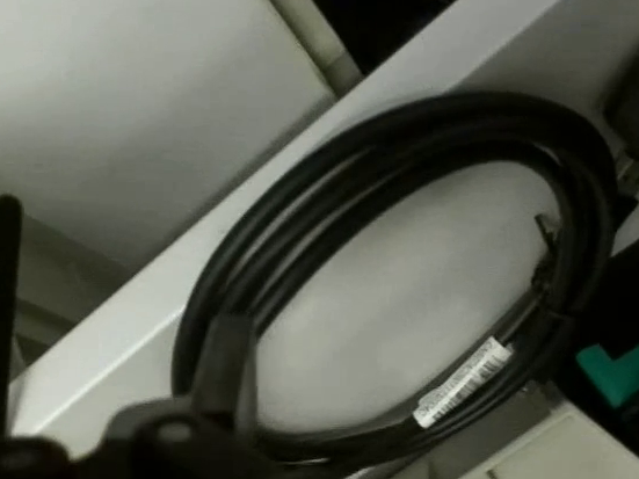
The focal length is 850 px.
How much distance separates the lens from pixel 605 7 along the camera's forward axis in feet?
0.633

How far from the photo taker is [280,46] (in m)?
0.587

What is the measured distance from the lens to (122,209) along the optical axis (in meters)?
0.630

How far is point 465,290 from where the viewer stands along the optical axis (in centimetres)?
26.3

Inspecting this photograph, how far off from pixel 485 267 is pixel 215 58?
1.160 feet

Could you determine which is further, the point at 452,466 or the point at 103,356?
the point at 452,466

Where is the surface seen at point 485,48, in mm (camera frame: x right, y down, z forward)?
(36, -41, 188)

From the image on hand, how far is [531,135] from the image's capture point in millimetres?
197

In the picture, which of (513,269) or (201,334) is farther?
(513,269)

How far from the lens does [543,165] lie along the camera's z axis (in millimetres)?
212

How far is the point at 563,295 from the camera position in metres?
0.259

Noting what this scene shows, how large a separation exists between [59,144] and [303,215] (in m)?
0.413

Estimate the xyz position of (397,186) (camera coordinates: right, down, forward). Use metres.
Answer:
(0.017, -0.012, 0.189)

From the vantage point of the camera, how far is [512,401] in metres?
0.314

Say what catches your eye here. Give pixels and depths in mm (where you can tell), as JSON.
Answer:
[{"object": "black cable", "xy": [586, 194]}, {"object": "tabletop", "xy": [122, 341], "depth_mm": 208}]

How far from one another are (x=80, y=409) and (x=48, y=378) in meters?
0.012

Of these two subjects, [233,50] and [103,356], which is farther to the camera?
[233,50]

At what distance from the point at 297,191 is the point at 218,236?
0.029 m
